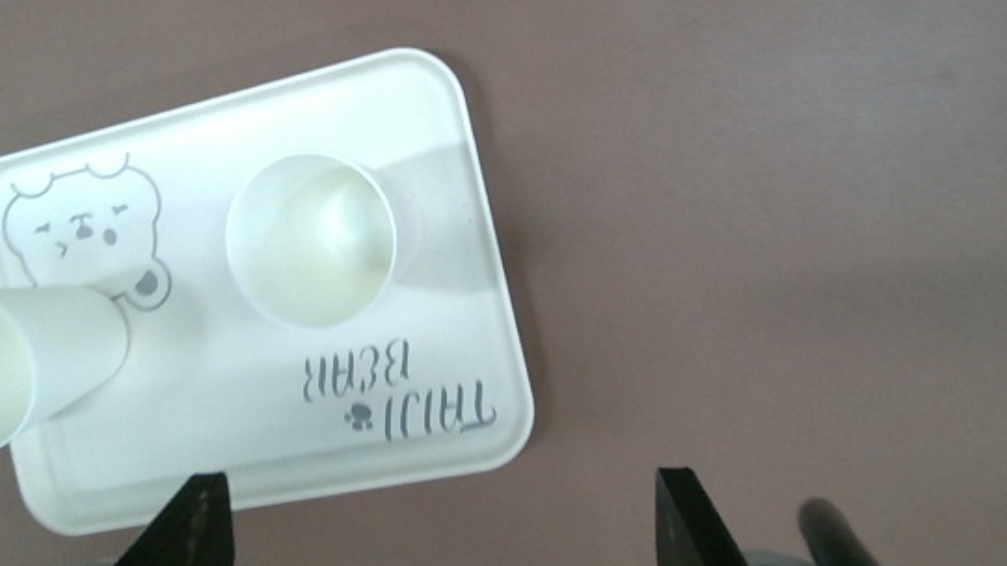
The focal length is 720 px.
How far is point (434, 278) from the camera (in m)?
0.382
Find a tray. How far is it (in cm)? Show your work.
Position in the image: (430, 133)
Endpoints: (195, 106), (292, 498)
Apparent span = sqrt((292 - 195)^2 + (498 - 106)^2) = 404 px
Physical span: about 22.4 cm
Depth = focal length * physical span / apparent span = 720 * 22.4 / 404 = 39.9 cm
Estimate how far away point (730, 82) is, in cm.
35.4
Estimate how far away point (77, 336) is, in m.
0.367
